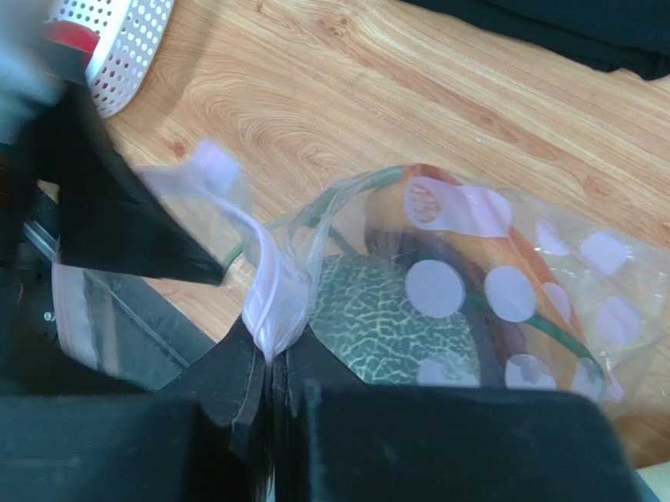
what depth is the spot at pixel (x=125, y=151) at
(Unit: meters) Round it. 0.45 meters.
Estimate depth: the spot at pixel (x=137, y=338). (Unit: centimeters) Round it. 43 centimeters.
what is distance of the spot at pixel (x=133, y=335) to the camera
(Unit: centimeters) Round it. 43 centimeters.
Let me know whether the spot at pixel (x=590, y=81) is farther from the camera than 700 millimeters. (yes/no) No.
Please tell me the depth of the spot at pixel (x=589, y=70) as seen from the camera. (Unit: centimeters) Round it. 36 centimeters.
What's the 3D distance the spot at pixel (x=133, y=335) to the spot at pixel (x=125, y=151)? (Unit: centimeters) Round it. 17 centimeters.
